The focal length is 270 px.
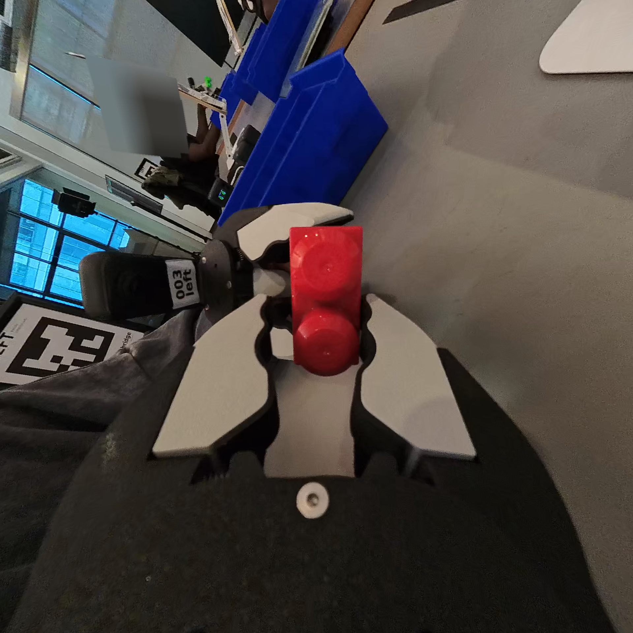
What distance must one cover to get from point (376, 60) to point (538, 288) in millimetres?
504

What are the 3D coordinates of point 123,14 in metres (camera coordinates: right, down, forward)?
(-2.398, -3.754, 3.299)

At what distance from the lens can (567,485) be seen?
0.429 feet

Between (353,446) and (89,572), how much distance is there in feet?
0.708

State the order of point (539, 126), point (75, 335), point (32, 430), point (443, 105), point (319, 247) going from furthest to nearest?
point (75, 335), point (32, 430), point (443, 105), point (539, 126), point (319, 247)

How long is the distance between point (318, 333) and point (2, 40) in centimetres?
497.7

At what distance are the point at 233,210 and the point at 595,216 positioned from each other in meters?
0.511

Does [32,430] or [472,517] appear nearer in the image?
[472,517]

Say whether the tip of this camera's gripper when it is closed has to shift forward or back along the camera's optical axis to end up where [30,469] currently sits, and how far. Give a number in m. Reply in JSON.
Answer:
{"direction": "forward", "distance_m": 0.159}

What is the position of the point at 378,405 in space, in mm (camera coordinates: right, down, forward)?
(17, 24, 72)

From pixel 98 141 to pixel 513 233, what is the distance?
18.748ft

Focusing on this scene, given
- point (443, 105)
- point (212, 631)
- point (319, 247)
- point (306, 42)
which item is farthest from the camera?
point (306, 42)

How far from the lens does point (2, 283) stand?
4131 millimetres

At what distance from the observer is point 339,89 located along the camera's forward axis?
0.992 feet

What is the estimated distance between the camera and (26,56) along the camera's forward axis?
326.3 centimetres

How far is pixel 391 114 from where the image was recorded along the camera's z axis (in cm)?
35.9

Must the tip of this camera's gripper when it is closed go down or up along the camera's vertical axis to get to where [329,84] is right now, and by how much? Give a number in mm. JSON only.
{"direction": "up", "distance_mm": 248}

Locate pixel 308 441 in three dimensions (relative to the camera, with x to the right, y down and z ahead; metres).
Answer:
(-0.009, 0.132, 0.280)

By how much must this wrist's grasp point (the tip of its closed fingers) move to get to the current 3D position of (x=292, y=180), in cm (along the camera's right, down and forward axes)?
(-3.0, -16.2, 19.3)

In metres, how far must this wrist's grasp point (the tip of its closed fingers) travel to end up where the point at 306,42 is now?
0.774

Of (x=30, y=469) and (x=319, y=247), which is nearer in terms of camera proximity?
(x=319, y=247)

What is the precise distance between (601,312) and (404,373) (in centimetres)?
14.0

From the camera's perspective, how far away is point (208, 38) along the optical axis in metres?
2.746

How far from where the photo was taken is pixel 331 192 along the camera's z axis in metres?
0.371

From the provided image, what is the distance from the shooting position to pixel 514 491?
54 millimetres

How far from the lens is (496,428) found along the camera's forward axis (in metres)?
0.066

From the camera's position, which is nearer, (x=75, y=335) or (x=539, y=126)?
(x=539, y=126)
